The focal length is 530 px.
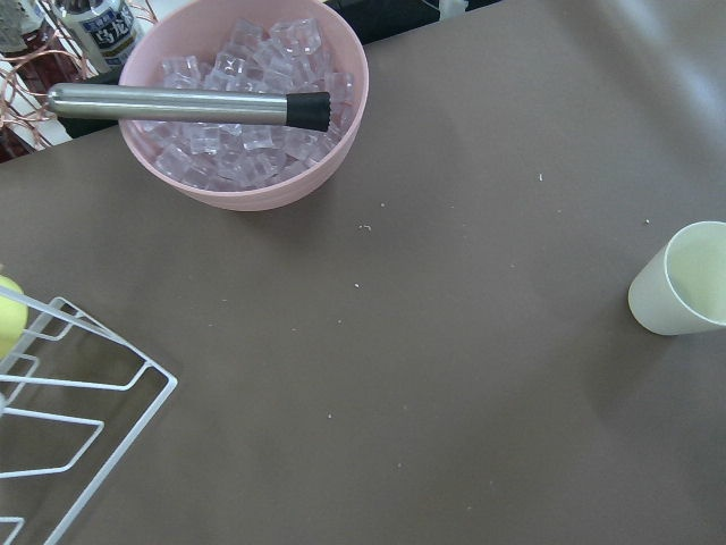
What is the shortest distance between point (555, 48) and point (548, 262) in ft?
0.761

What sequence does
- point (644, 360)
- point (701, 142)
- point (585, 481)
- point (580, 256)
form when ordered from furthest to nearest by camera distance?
point (701, 142), point (580, 256), point (644, 360), point (585, 481)

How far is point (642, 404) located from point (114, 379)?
16.88 inches

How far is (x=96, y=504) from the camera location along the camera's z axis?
40.7 centimetres

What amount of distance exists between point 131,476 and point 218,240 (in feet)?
0.676

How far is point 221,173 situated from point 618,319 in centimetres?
35.1

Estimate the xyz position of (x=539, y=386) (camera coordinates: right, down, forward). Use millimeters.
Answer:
(142, 89, 425)

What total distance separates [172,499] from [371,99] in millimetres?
396

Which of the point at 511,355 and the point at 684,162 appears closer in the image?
the point at 511,355

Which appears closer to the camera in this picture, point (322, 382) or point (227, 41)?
point (322, 382)

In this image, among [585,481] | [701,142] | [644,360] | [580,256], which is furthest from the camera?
[701,142]

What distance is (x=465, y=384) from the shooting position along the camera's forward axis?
42.7 cm

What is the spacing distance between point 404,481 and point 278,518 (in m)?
0.099

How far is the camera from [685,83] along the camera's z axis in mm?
512

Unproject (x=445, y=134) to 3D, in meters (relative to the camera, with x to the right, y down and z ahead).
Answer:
(0.078, -0.135, 0.504)

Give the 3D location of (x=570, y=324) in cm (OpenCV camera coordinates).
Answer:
(17.2, 4.1, 44.1)

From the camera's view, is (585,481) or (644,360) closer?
(585,481)

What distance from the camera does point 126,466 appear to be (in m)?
0.415

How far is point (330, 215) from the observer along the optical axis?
1.577ft

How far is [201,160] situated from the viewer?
0.432 metres

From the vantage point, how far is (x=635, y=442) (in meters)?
0.409

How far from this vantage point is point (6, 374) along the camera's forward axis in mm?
440

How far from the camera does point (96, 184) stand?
1.639ft
